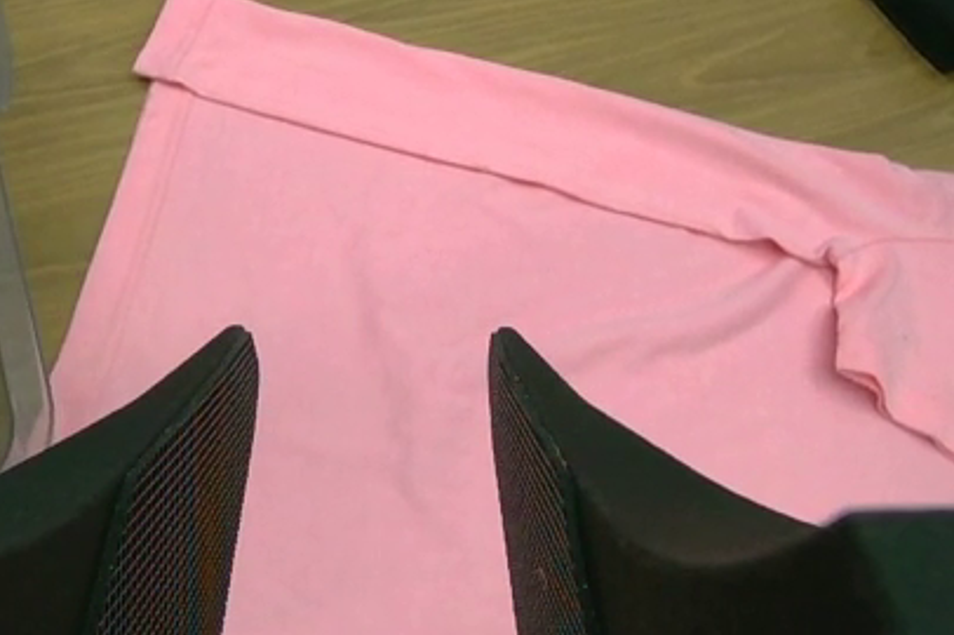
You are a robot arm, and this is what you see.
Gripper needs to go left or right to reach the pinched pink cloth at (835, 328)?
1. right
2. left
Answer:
1.
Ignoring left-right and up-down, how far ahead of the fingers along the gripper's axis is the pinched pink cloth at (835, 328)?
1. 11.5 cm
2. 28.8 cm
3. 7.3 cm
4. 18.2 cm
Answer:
4.
